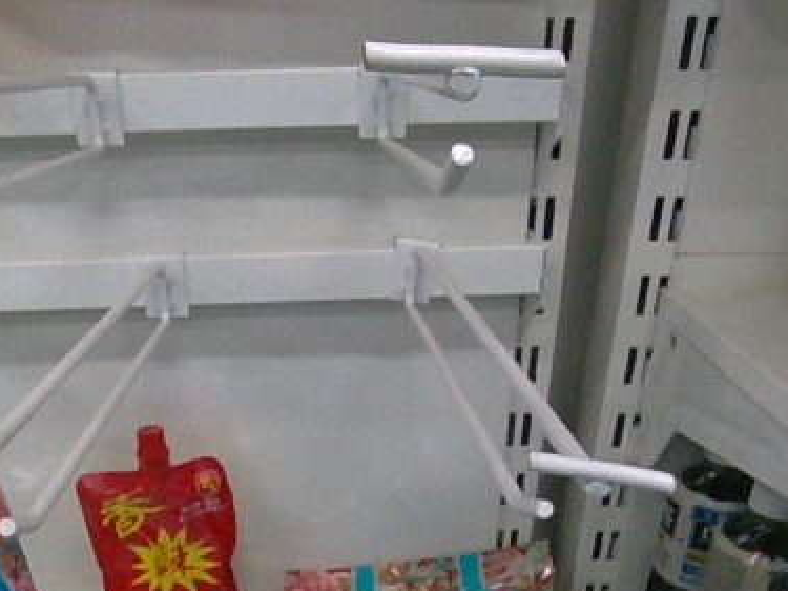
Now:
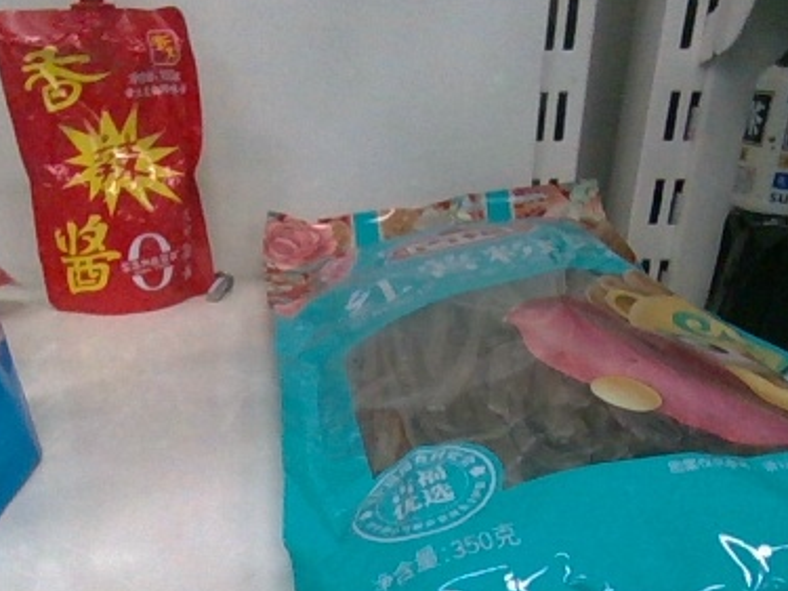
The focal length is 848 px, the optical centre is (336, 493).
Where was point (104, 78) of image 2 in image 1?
[161, 510]
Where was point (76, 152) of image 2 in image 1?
[140, 560]
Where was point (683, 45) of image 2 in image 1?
[616, 448]
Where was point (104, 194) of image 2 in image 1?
[160, 587]
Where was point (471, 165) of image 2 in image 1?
[448, 527]
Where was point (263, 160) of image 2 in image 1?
[283, 531]
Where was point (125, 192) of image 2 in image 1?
[177, 584]
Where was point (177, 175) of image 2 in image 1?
[217, 565]
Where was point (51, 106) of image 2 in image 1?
[121, 533]
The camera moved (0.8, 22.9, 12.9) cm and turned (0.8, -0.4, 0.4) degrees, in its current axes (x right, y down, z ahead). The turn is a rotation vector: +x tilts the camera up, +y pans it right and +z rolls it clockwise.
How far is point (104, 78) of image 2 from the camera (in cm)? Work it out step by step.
Match in image 1: (161, 510)
Lens distortion: small
With the camera's turn undone = (161, 510) rotated by (-0.8, 0.4, -0.4) degrees = (167, 523)
Disparity in y = 523 - 78 = 445 px
Pixels from centre = 523 - 493 = 30 px
Depth = (focal length · move down - pixels from centre · move ahead) / disparity = (848 · 22.9 - 30 · 12.9) / 445 = (19419.2 - 387) / 445 = 19032.2 / 445 = 42.8 cm
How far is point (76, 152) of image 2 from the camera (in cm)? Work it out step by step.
Match in image 1: (140, 560)
Lens distortion: small
With the camera's turn undone = (140, 560) rotated by (-0.8, 0.4, -0.4) degrees = (147, 573)
Disparity in y = 573 - 152 = 421 px
Pixels from centre = 573 - 493 = 80 px
Depth = (focal length · move down - pixels from centre · move ahead) / disparity = (848 · 22.9 - 80 · 12.9) / 421 = (19419.2 - 1032) / 421 = 18387.2 / 421 = 43.7 cm
